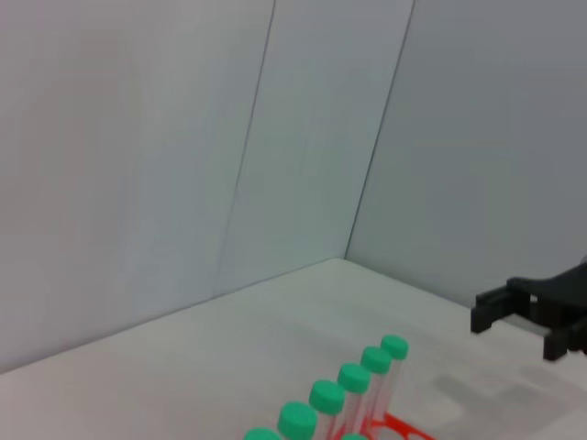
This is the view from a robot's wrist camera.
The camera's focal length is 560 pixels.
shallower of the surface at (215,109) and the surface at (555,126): The surface at (215,109).
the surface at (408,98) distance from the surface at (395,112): 31 millimetres.
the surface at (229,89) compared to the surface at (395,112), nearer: The surface at (229,89).
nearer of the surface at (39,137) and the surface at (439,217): The surface at (39,137).
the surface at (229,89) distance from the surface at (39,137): 228 millimetres.
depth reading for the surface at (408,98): 952 millimetres.
